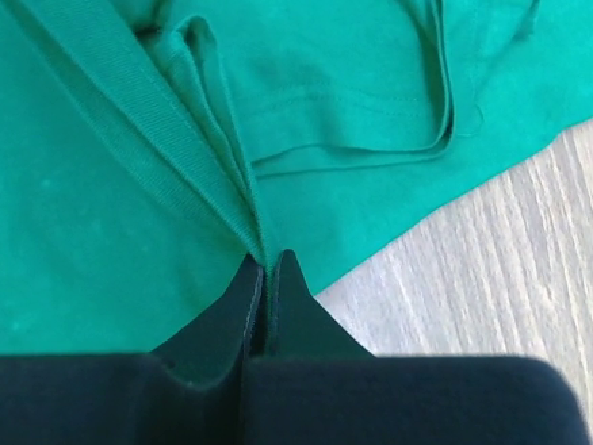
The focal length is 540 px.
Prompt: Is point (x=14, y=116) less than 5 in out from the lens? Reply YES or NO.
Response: NO.

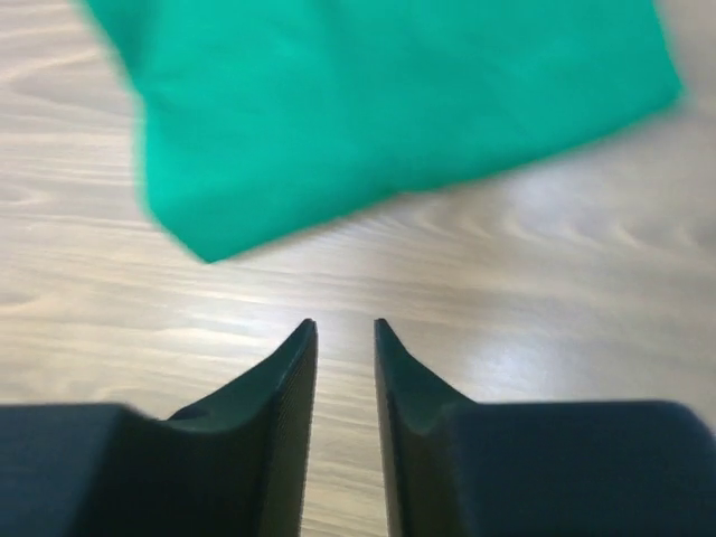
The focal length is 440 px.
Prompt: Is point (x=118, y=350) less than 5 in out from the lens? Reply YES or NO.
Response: NO.

